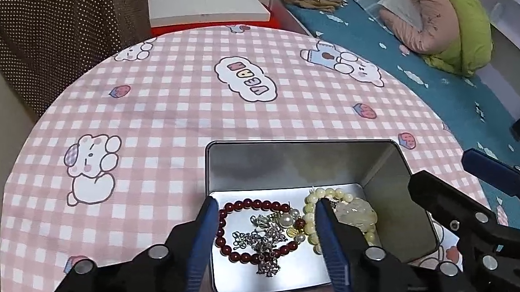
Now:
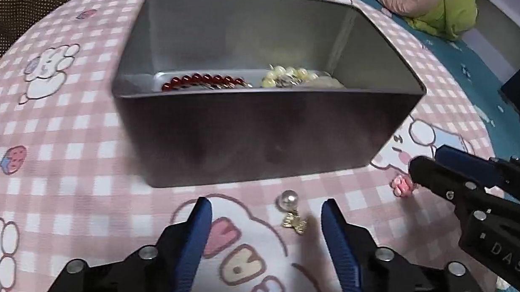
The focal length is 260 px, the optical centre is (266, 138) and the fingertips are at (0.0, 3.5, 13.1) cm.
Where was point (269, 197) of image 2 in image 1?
out of view
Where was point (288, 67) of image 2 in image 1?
[327, 187]
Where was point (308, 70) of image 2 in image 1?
[345, 188]
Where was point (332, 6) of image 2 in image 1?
[371, 144]
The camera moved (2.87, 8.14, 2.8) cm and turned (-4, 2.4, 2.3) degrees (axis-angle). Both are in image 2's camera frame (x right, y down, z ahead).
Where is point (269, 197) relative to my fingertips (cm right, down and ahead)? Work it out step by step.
Same point in image 1: out of view, so can't triangulate
Estimated depth ≈ 14.0 cm
Right of the camera = (x - centre x) · depth / focal length = (269 - 266) · 14.0 / 260 = 0.2 cm
Down from the camera = (y - centre y) · depth / focal length = (197 - 138) · 14.0 / 260 = 3.2 cm
From the fingertips = (right, down, depth) - fingertips = (0.2, 3.2, 14.0) - (0.0, 3.5, 13.1) = (0.2, -0.3, 0.9) cm
Between the fingers? maybe
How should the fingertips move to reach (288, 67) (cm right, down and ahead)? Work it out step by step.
Same point in image 1: (327, 187)
Lens distortion: small
Without the rotation = (327, 187) rotated by (4, -2.4, -2.3) degrees = (317, 166)
Shift in y = 166 - 67 = 99 px
Pixels from centre = 166 - 138 = 28 px
Depth = (focal length · move down - pixels from centre · move ahead) / shift = (260 · 8.14 - 28 · 2.8) / 99 = (2116.4 - 78.4) / 99 = 2038 / 99 = 20.6 cm
Right of the camera ≈ 1.8 cm
Down from the camera ≈ -5.8 cm
From the fingertips = (right, down, depth) - fingertips = (1.8, -5.8, 20.6) - (0.0, 3.5, 13.1) = (1.8, -9.3, 7.5) cm
Between the fingers? no
